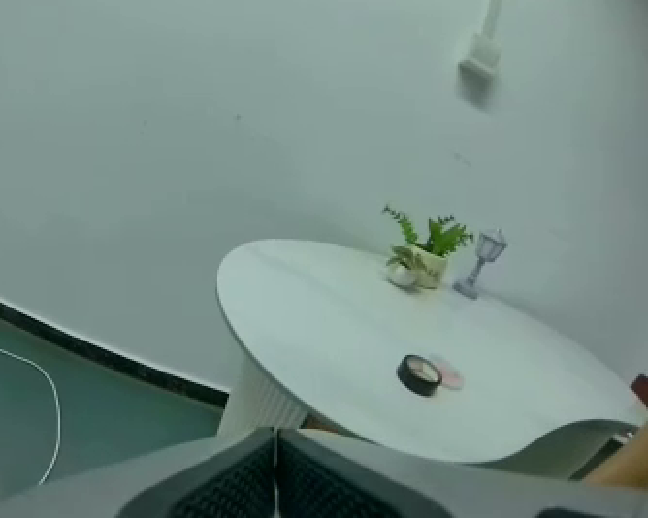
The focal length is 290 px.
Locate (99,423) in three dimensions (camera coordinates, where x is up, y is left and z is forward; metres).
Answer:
(-0.544, 0.727, 0.705)

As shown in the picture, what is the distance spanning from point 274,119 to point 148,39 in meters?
0.408

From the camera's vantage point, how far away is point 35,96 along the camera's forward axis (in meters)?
0.578

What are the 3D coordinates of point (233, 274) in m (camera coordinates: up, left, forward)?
(-0.021, 0.123, 0.388)

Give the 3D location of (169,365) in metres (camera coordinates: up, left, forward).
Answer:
(-0.382, 0.546, 0.912)

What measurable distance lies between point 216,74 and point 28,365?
1203mm

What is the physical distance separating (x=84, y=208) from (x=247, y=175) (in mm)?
525

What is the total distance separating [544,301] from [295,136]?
3.163 ft

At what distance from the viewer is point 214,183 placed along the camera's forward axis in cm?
72.7

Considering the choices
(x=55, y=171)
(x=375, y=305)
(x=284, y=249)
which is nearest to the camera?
(x=375, y=305)

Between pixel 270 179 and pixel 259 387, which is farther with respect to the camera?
pixel 270 179

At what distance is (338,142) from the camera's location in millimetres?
722

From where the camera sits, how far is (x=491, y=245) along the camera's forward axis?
0.725 m

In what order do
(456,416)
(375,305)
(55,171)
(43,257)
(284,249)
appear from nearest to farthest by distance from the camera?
(456,416), (375,305), (284,249), (55,171), (43,257)

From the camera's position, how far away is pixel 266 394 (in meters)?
0.385

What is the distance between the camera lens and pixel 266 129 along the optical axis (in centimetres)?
69.6

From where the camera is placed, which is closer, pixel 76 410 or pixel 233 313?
pixel 233 313

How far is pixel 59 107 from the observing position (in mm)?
605

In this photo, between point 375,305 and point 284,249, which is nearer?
point 375,305

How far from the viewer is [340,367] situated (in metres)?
0.286

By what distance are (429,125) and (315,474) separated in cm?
81.4

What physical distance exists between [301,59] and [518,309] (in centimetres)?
99.3

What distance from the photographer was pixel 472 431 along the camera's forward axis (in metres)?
0.262
